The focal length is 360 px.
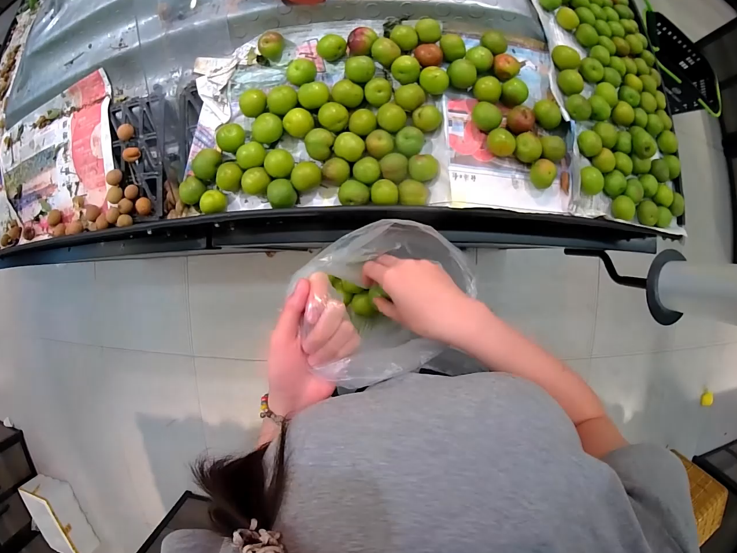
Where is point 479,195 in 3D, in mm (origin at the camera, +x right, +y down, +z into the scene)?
(134, -99, 411)

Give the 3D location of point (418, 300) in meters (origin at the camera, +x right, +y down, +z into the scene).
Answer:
(0.048, 0.023, 0.343)

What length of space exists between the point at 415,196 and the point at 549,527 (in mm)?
371

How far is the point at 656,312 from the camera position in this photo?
0.408m

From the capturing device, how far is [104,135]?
416 millimetres

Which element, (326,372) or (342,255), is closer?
(326,372)

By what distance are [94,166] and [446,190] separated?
538mm

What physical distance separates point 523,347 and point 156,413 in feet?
5.996

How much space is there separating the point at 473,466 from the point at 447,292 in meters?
0.187

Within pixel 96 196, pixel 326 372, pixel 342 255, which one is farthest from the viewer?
pixel 96 196

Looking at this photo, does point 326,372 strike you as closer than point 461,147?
Yes

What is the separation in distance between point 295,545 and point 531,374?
0.841 ft

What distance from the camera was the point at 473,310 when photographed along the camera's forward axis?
1.085 ft

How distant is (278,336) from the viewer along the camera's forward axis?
0.272 meters

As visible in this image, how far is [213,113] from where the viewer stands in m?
0.415

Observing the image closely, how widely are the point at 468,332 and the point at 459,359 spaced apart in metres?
0.095

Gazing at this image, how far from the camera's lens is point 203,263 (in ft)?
4.761

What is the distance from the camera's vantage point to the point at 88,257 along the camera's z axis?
0.560 meters

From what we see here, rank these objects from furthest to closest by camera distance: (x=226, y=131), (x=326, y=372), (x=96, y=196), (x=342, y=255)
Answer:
(x=96, y=196), (x=226, y=131), (x=342, y=255), (x=326, y=372)

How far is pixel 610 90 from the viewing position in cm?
37.2

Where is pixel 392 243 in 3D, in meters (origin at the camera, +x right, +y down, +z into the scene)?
(0.027, -0.038, 0.402)

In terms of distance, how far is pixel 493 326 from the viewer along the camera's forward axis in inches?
12.73

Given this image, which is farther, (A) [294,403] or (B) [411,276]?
(B) [411,276]
